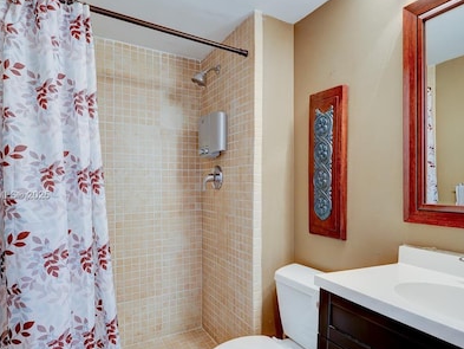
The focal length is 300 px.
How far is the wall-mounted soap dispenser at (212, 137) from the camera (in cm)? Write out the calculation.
Edges: (213, 112), (213, 157)
True size ≈ 32.2 cm
Apparent size = 157 - 112 = 45 px
Distance from the camera = focal length · true size / apparent size = 300 · 32.2 / 45 = 214.7 cm
